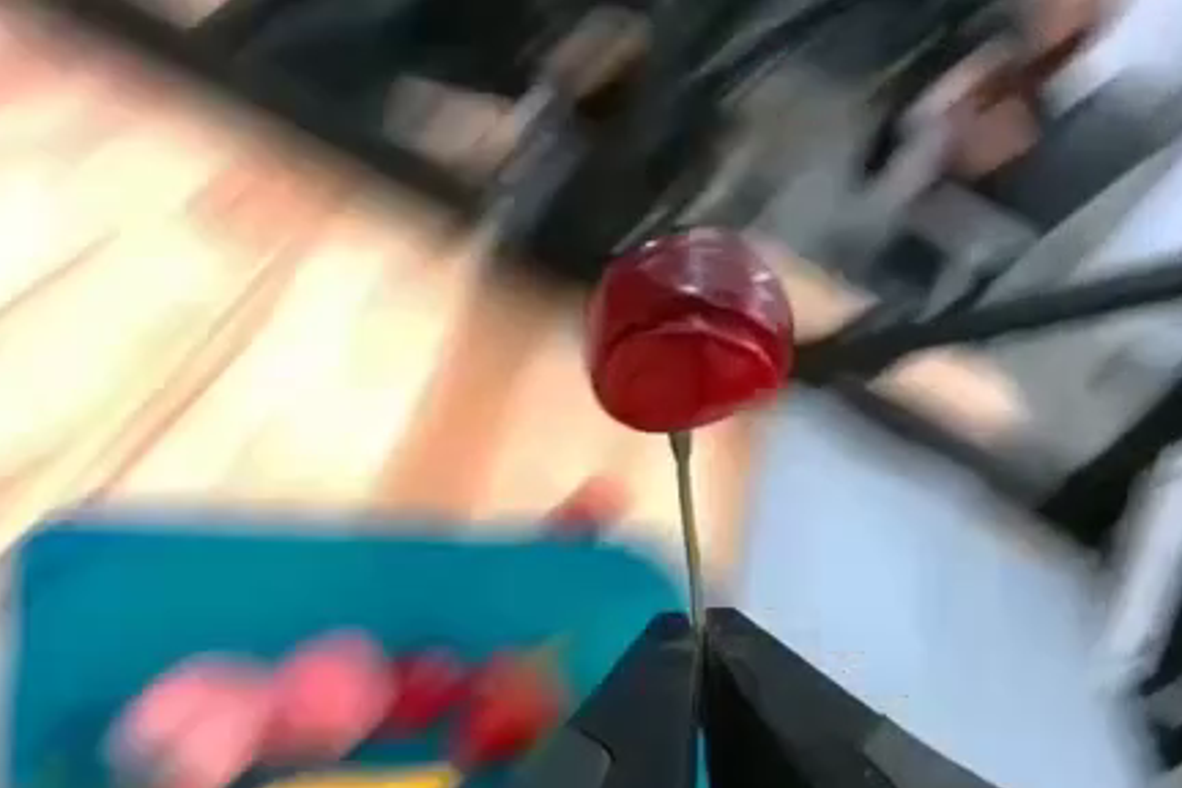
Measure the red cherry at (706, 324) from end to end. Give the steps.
Physical size ≈ 2.3 cm
Opposite edges: (588, 354), (790, 304)
Size in the image = √((790 − 588)² + (354 − 304)²) = 208 px
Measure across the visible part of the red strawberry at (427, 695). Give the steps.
Physical size ≈ 2.4 cm
Opposite edges: (422, 728), (436, 650)
Size in the image = √((436 − 422)² + (728 − 650)²) = 79 px
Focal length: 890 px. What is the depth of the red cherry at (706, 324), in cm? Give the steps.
Distance from the camera = focal length × physical size ÷ size in the image = 890 × 2.3 ÷ 208 = 9.8 cm
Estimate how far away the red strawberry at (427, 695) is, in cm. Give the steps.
Distance from the camera = focal length × physical size ÷ size in the image = 890 × 2.4 ÷ 79 = 27.0 cm
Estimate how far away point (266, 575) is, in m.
0.23
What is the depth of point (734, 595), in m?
0.39
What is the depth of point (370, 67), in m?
0.53
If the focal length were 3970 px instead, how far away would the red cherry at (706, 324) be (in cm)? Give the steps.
Distance from the camera = focal length × physical size ÷ size in the image = 3970 × 2.3 ÷ 208 = 43.9 cm
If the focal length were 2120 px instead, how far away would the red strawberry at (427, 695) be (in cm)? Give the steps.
Distance from the camera = focal length × physical size ÷ size in the image = 2120 × 2.4 ÷ 79 = 64.4 cm
